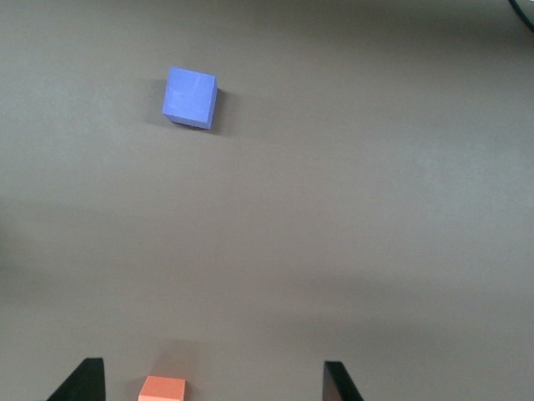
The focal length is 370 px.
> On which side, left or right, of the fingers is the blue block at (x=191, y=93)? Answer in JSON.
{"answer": "left"}
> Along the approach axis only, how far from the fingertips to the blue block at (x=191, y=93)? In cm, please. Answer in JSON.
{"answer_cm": 33.8}
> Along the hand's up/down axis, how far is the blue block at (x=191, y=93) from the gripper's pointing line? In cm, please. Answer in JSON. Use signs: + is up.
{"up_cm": 20.0}
